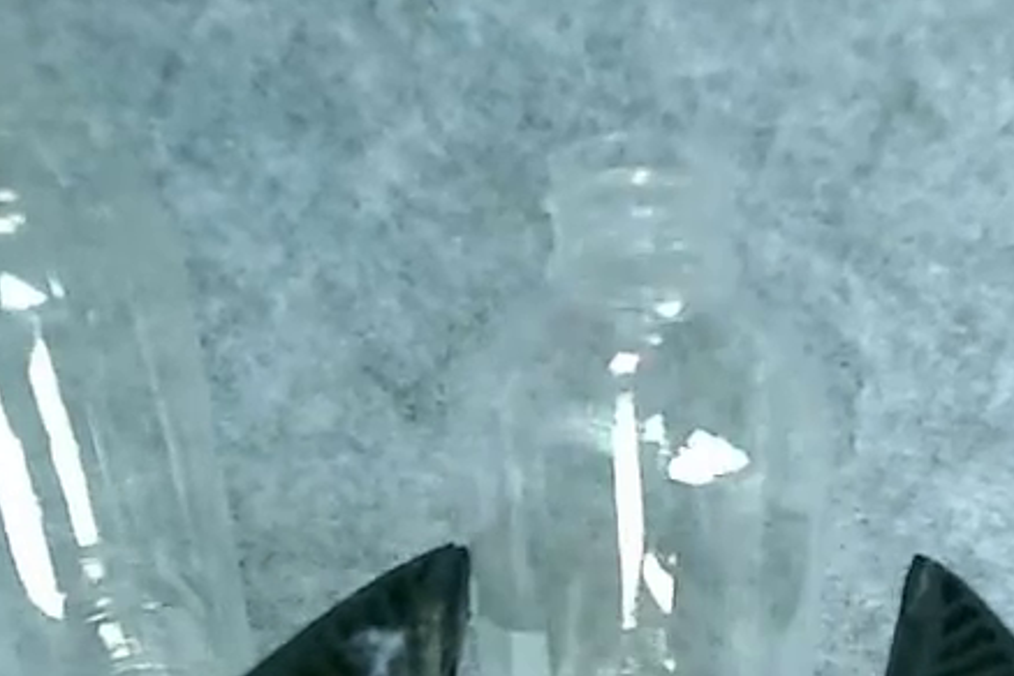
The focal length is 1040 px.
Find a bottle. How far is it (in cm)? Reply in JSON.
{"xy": [658, 475], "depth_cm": 13.3}
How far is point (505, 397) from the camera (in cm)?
14.0
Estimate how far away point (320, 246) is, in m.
0.132
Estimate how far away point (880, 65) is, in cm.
11.4
